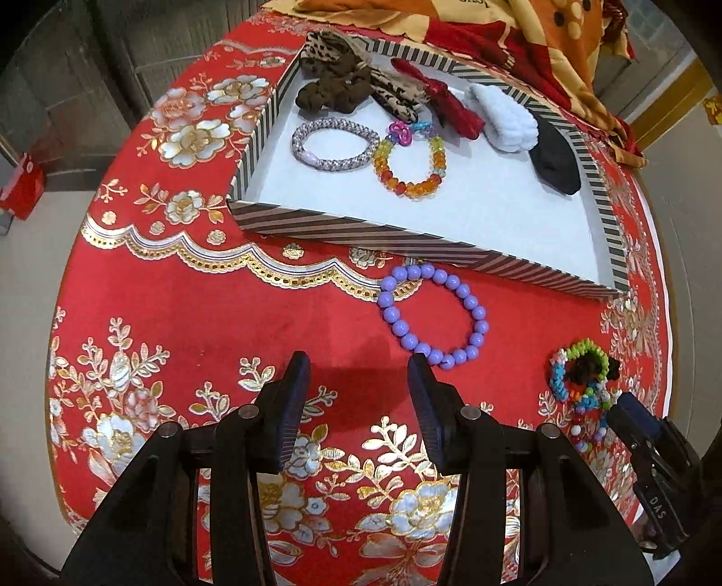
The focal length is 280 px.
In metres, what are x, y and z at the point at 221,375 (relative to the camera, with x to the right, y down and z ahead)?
(-0.077, 0.046, 0.141)

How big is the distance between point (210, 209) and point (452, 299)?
6.72 inches

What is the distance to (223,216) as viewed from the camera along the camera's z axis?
163mm

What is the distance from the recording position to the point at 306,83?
19.7 centimetres

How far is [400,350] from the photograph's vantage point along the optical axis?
0.524ft

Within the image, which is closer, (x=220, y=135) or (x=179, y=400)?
(x=179, y=400)

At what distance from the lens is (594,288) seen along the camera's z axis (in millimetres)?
165

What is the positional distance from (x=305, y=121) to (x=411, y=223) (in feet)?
0.395

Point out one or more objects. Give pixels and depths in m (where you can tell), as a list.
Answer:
- orange bead bracelet (407, 160)
- silver bracelet (335, 145)
- red floral worktop (181, 316): 0.144 m
- purple bead bracelet (432, 316)

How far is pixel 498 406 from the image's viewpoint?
161 mm

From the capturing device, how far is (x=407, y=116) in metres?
0.193

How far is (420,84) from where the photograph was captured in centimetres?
18.6

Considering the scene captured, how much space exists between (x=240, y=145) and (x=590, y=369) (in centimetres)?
33.0

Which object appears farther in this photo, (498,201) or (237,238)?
(498,201)

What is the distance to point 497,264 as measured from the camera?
0.517 feet

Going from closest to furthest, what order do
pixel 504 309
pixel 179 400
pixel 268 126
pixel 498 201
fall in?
pixel 179 400, pixel 268 126, pixel 504 309, pixel 498 201

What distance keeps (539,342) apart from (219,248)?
0.234m

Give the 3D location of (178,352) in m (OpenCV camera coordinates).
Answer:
(-0.106, 0.034, 0.139)
